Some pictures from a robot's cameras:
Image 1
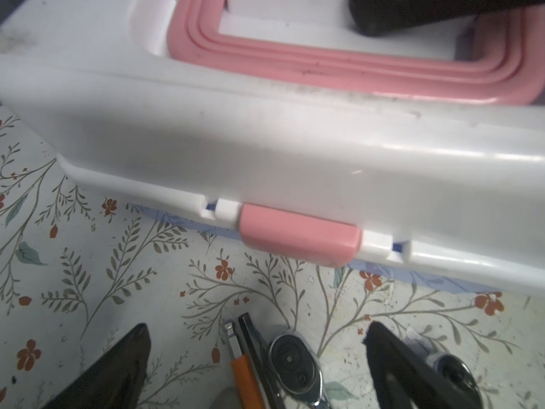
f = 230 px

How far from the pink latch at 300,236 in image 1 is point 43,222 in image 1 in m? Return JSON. {"answer_m": 0.226}
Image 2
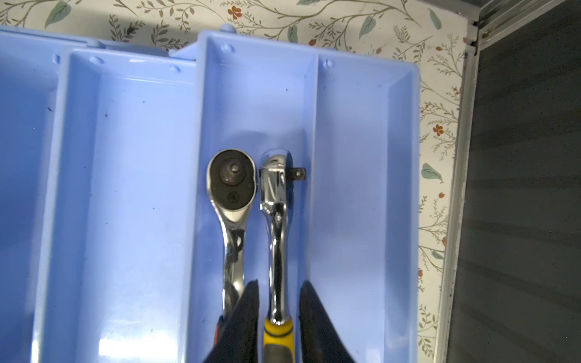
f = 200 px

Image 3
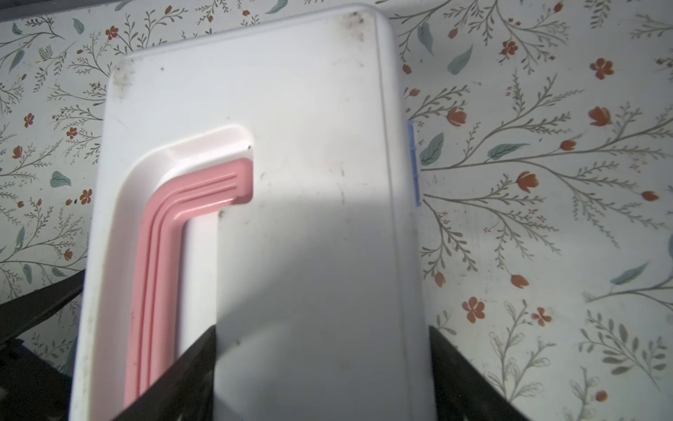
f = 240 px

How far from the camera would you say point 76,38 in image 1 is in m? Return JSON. {"answer_m": 0.075}
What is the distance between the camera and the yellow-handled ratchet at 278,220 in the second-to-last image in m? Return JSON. {"answer_m": 0.103}
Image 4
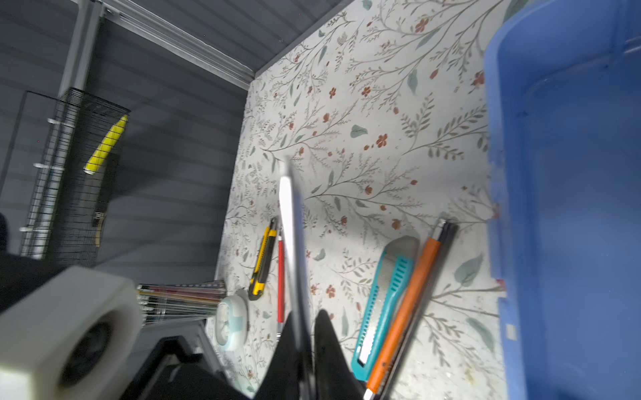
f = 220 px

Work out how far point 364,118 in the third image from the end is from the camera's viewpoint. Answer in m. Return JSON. {"answer_m": 0.132}
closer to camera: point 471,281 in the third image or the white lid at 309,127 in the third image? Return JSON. {"answer": "white lid at 309,127 in the third image"}
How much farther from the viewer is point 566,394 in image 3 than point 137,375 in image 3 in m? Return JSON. {"answer_m": 0.072}
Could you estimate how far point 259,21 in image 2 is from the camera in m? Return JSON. {"answer_m": 0.238}
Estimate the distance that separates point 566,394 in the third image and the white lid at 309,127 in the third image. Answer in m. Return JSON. {"answer_m": 0.243}
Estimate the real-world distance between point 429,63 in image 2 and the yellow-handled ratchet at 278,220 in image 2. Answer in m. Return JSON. {"answer_m": 0.303}
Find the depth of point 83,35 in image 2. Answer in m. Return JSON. {"answer_m": 0.211}
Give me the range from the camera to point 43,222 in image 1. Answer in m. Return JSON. {"answer_m": 0.182}
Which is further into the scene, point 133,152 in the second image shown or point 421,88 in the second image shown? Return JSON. {"answer": "point 421,88 in the second image shown"}
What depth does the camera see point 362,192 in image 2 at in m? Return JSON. {"answer_m": 0.129}
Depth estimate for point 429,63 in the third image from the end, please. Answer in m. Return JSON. {"answer_m": 0.267}
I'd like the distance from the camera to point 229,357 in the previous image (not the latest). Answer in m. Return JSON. {"answer_m": 0.078}
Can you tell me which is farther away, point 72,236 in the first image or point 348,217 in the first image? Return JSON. {"answer": "point 72,236 in the first image"}
